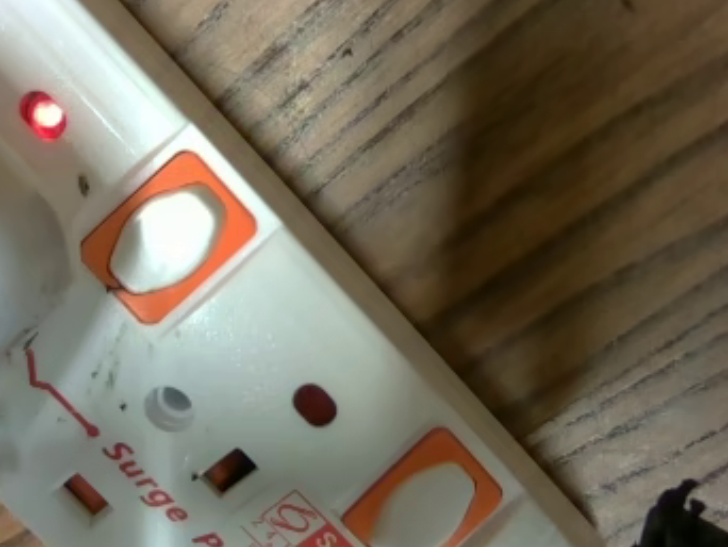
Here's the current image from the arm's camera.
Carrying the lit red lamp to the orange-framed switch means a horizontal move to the right in the frame.
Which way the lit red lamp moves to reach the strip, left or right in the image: right.
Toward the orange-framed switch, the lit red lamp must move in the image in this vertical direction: down.
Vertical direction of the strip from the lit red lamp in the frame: down
